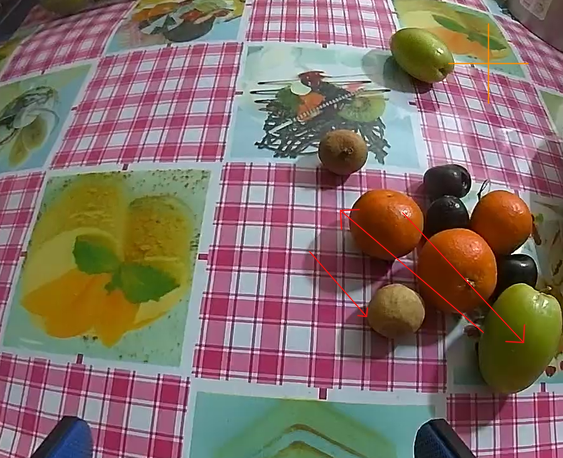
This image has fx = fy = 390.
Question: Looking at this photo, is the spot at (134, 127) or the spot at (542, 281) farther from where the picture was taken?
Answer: The spot at (134, 127)

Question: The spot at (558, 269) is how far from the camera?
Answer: 19.5 cm

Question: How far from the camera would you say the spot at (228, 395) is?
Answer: 16.3 cm

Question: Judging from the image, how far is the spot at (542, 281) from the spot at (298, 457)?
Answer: 17.0 cm

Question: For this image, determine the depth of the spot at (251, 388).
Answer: 16.5 cm

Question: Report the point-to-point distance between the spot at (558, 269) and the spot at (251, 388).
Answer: 19.4 cm

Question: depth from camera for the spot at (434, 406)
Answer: 16.0 cm

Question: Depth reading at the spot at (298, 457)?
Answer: 14.9 cm

